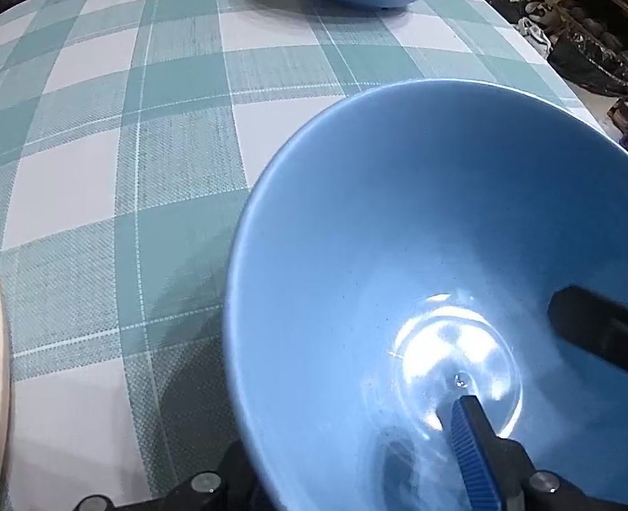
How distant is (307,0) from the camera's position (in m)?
0.34

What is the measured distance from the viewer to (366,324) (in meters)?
0.13

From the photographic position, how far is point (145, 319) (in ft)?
0.54

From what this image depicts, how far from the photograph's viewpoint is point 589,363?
0.440ft

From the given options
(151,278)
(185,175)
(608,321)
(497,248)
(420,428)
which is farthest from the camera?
(185,175)

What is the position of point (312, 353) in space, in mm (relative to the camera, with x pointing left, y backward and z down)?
(1, -110, 27)

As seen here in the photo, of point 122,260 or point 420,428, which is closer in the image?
point 420,428

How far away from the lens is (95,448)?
0.13 meters

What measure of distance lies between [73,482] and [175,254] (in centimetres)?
11.4

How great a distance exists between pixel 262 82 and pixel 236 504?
25.2cm

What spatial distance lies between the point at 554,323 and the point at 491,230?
0.05 metres

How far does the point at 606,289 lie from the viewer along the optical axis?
0.431 ft

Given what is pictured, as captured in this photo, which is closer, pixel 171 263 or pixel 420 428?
pixel 420 428

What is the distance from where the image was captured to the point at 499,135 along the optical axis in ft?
0.43

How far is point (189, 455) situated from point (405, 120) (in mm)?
145

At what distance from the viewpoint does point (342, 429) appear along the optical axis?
111 mm

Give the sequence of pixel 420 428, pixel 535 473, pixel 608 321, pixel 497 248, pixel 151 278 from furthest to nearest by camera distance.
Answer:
pixel 151 278
pixel 497 248
pixel 420 428
pixel 608 321
pixel 535 473

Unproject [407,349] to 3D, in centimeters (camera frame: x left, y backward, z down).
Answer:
(-3.4, -14.2, 3.5)

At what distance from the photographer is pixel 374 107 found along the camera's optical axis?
0.369 ft

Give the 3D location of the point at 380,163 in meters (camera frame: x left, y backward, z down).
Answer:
(-0.020, -0.123, -0.029)

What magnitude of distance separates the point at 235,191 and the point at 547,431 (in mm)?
186

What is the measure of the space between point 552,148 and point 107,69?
0.992 feet

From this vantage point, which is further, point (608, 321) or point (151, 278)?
point (151, 278)
